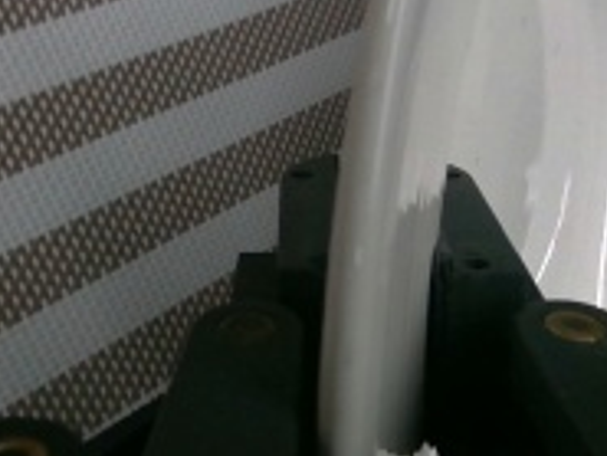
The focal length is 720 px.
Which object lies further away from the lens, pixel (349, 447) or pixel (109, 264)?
Pixel (109, 264).
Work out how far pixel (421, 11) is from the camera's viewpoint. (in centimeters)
6.2 centimetres.
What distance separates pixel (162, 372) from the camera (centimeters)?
13.3 centimetres.
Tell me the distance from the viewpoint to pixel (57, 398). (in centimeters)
12.2 centimetres.
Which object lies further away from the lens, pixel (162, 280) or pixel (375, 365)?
Pixel (162, 280).
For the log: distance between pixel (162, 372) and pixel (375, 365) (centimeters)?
7.5 centimetres.
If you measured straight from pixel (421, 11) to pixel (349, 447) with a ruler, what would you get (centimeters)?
4.0 centimetres.
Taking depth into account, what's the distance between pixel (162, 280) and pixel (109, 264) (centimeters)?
1.0 centimetres.
